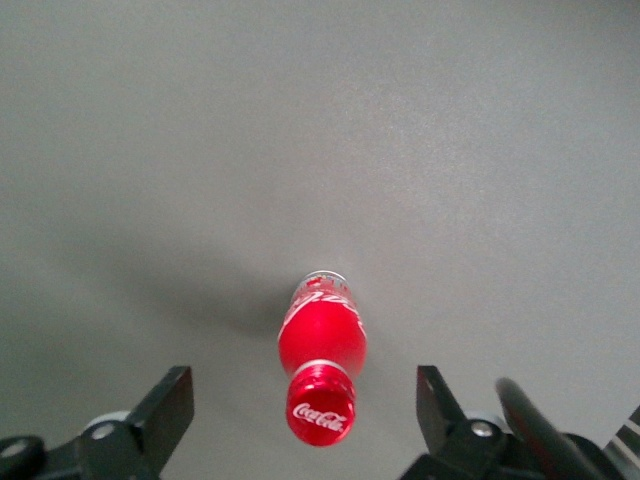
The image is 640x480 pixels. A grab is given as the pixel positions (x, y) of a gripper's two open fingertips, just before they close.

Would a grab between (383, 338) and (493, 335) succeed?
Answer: No

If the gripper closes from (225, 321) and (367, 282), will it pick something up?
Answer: No

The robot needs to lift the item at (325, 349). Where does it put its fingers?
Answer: [[262, 366], [374, 359]]

